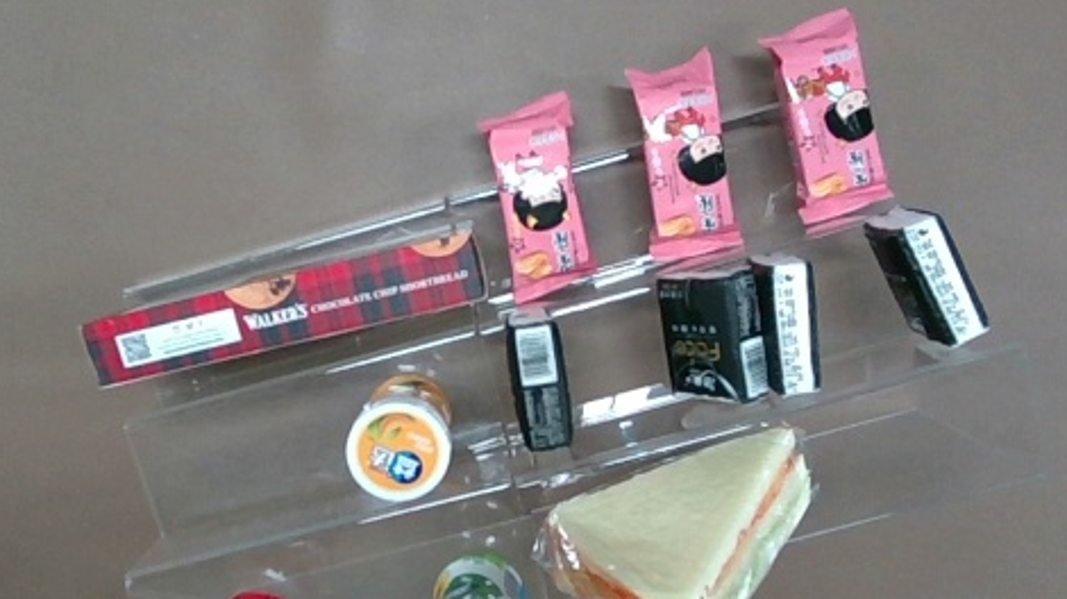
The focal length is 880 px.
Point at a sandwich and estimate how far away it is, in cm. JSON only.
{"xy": [670, 550], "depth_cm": 40.6}
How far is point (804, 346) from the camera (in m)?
0.476
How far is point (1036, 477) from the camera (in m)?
0.626
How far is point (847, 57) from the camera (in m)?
0.525
